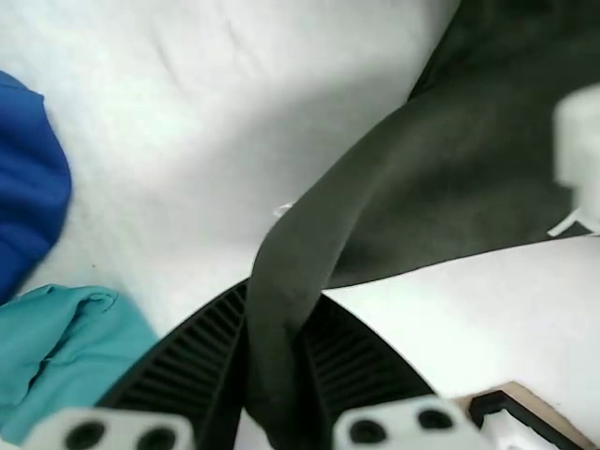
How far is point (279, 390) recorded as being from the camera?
4.05 inches

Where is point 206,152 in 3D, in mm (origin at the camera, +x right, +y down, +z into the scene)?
(-35, -28, 161)

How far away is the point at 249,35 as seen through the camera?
0.15 meters

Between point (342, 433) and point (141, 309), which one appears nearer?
point (342, 433)

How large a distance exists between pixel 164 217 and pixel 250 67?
0.220 feet

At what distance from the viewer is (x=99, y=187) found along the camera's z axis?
6.60 inches

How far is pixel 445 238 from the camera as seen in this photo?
0.16m

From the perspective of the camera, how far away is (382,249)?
16.2 centimetres

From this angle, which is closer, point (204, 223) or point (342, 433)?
point (342, 433)

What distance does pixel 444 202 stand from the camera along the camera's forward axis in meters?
0.15

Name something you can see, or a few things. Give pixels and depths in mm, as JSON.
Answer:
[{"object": "black shirt", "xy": [282, 310], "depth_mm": 109}]

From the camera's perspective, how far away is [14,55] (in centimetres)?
15.4

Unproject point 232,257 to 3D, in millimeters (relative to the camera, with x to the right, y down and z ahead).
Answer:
(-28, 13, 174)

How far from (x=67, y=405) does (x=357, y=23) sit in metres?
0.18

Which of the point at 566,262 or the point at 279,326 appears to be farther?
the point at 566,262

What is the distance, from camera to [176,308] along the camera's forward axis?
18.3cm

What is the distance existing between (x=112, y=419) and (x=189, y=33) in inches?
4.95

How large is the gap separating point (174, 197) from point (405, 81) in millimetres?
97
